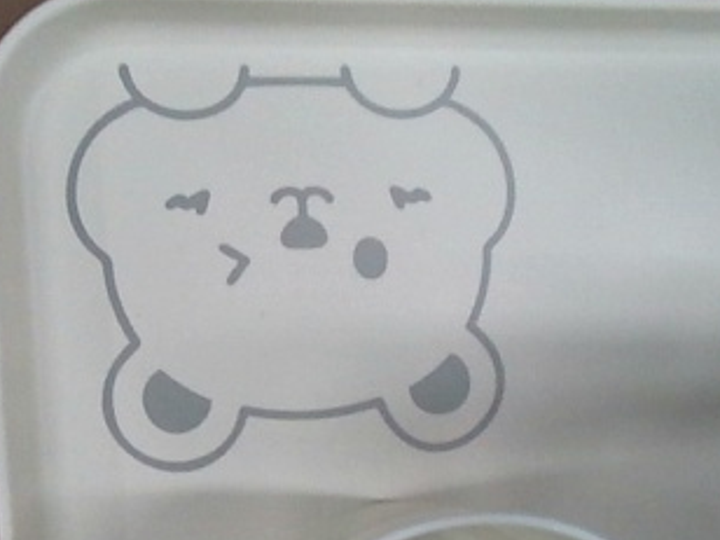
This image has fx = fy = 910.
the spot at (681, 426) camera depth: 23 centimetres
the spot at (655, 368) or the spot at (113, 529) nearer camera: The spot at (113, 529)
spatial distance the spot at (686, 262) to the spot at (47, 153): 15 centimetres
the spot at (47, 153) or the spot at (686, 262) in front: The spot at (47, 153)
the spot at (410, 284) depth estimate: 21 centimetres
